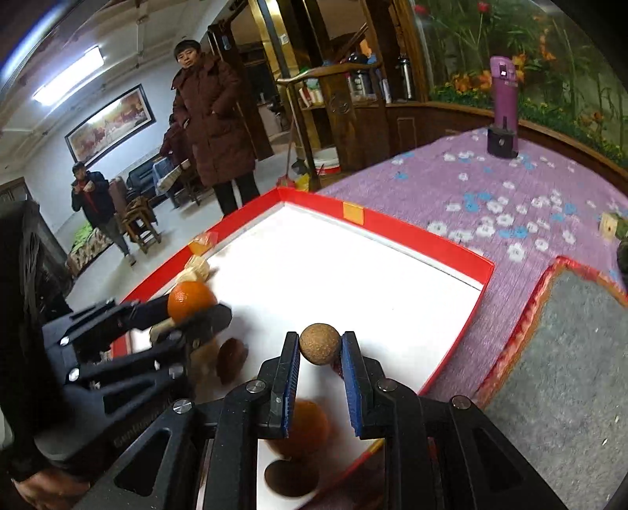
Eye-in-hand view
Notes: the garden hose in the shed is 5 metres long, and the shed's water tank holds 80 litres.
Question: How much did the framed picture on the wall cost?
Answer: Can't tell from the photo.

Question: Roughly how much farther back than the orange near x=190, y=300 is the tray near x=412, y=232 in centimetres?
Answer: 3.9 cm

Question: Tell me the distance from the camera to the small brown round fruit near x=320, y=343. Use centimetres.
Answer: 10.9 cm

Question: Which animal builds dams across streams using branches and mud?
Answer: The beaver

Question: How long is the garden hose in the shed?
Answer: The garden hose is 5 metres long.

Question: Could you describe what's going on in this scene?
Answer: A black gripper holds a small brown ball-like item over a white tray with a red rim, while another gripper is next to an orange fruit. The tray is by a purple flowered cloth, and people in dark winter clothes are in the room behind it.

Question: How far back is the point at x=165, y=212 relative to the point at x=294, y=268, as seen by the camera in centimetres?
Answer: 272.8 cm

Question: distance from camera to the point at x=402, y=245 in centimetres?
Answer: 19.3 cm

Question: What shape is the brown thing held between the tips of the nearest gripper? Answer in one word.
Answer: Round

